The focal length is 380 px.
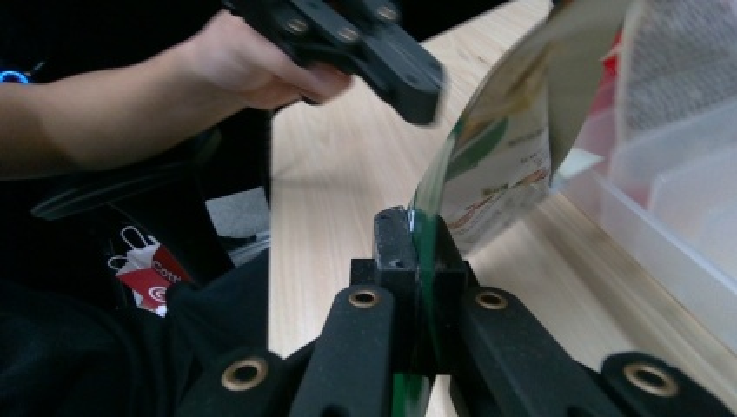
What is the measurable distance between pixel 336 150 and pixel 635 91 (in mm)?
281

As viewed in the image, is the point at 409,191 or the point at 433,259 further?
the point at 409,191

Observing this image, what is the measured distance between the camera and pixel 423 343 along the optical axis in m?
0.08

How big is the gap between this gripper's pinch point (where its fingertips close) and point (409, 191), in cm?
20.2

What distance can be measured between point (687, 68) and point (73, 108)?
431mm

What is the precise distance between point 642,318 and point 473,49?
0.36 meters

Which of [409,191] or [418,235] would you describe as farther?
[409,191]

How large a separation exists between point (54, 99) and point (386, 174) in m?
0.30

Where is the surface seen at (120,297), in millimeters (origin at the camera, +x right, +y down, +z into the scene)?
(-778, 282, 1181)

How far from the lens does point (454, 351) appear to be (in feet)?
0.24

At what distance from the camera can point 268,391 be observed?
0.05m

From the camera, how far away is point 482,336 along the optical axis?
6.1 centimetres

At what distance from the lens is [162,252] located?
1.08 meters

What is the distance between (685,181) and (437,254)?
5.96 inches

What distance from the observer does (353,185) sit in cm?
34.7

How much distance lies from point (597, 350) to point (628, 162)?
91mm

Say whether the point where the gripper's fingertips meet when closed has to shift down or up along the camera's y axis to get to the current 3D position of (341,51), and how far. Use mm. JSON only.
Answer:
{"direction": "up", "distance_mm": 73}

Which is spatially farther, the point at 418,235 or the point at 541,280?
the point at 541,280

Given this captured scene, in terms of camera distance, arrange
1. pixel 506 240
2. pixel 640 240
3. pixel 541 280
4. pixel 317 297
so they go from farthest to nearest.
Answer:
pixel 317 297
pixel 506 240
pixel 541 280
pixel 640 240

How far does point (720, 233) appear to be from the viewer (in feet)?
0.59

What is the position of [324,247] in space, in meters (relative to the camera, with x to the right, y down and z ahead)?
(-0.035, 0.031, 0.303)

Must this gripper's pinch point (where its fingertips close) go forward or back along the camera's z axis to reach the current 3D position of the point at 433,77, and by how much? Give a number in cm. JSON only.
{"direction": "forward", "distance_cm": 3.5}

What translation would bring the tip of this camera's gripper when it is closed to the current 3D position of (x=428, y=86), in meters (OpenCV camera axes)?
(0.014, -0.053, 0.032)

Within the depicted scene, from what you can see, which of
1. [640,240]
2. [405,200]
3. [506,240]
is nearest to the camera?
[640,240]

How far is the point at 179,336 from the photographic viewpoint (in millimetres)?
330

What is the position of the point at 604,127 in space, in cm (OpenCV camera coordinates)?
(13.7, -4.7, 21.8)

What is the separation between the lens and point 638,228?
0.552ft
